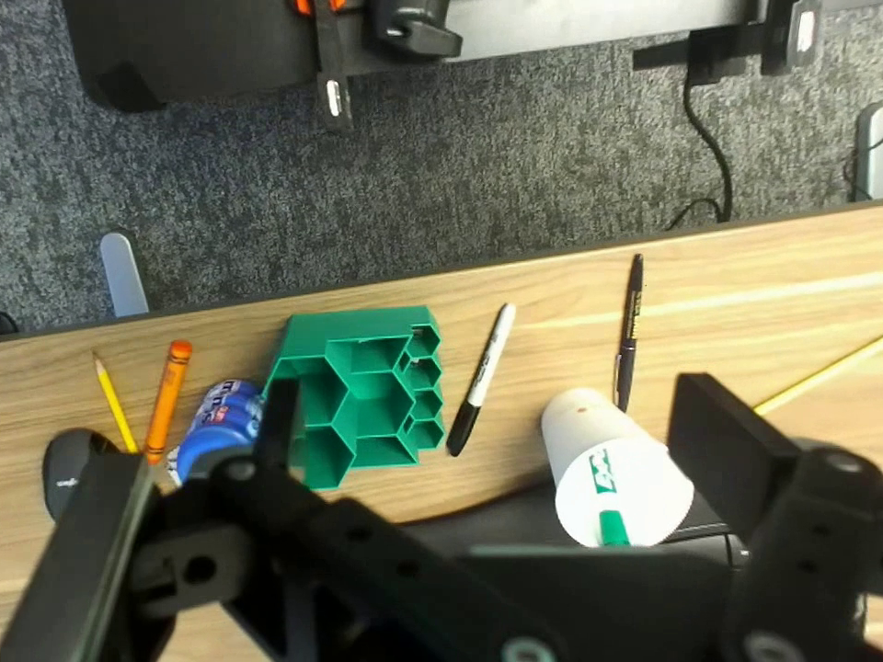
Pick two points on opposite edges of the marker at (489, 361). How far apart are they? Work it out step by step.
True size ≈ 13.6 cm
Edge pixels: (450, 455), (512, 306)
Size in pixels = √((512 - 450)² + (455 - 306)²) = 161 px
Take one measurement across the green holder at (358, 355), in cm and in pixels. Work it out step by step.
True size ≈ 12.0 cm
Edge pixels: (350, 311), (360, 468)
Size in pixels = √((360 - 350)² + (468 - 311)²) = 157 px
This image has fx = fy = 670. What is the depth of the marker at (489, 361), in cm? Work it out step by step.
Distance = focal length · true size / size in pixels = 670 · 13.6 / 161 = 56.6 cm
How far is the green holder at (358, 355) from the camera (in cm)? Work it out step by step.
Distance = focal length · true size / size in pixels = 670 · 12.0 / 157 = 51.2 cm
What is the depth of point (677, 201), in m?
1.266
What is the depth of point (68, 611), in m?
0.080
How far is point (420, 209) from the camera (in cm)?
126.5
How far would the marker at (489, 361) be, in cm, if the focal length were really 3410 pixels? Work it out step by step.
Distance = focal length · true size / size in pixels = 3410 · 13.6 / 161 = 288.0 cm
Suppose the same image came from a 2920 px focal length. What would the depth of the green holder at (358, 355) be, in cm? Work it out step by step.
Distance = focal length · true size / size in pixels = 2920 · 12.0 / 157 = 223.2 cm
